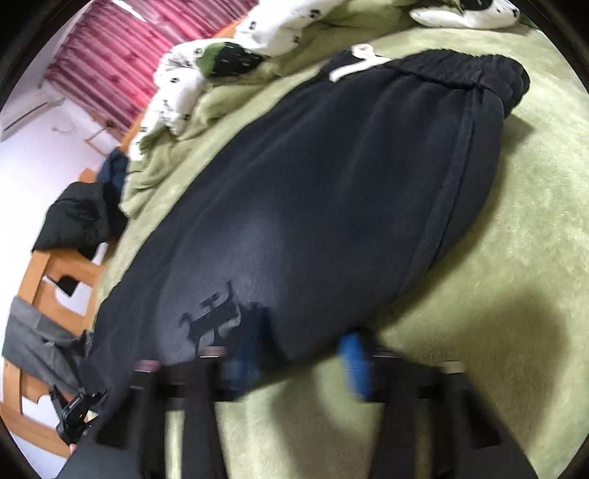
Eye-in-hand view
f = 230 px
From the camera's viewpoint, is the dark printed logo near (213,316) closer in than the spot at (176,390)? No.
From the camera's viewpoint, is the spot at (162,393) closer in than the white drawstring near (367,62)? Yes.
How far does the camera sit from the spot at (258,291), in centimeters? About 12.6 cm.
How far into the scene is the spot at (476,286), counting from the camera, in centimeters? About 7.7 cm.
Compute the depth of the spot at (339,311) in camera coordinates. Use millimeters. About 97 mm.
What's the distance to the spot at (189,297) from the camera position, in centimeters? About 15.7 cm.
